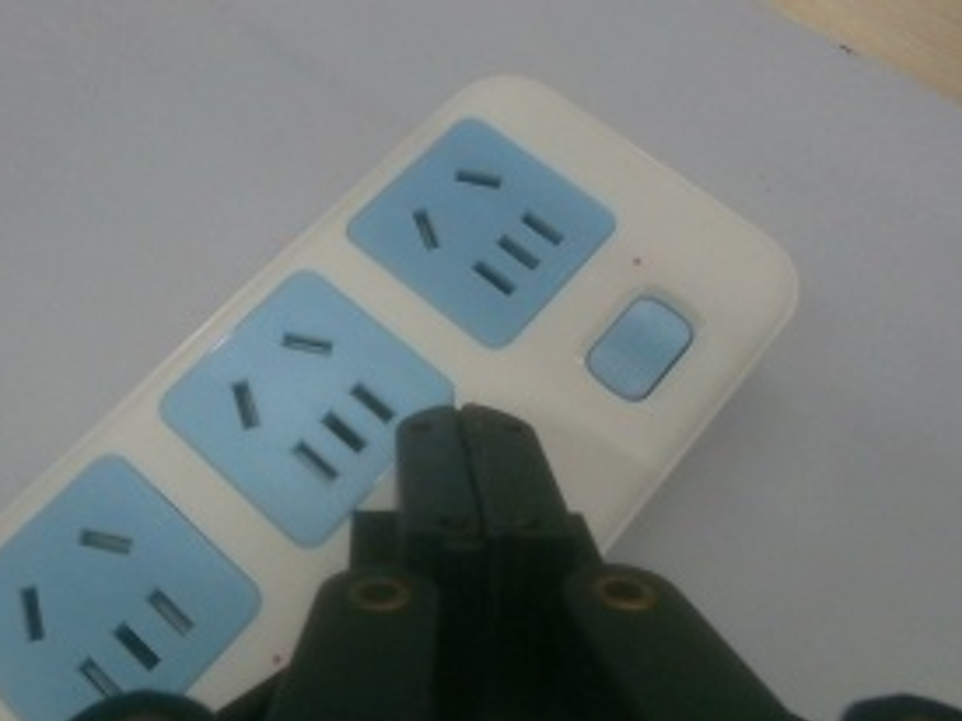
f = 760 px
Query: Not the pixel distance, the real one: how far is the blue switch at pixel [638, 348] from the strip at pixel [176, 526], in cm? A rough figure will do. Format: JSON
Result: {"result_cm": 8}
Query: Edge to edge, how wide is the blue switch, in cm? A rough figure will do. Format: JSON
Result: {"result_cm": 1}
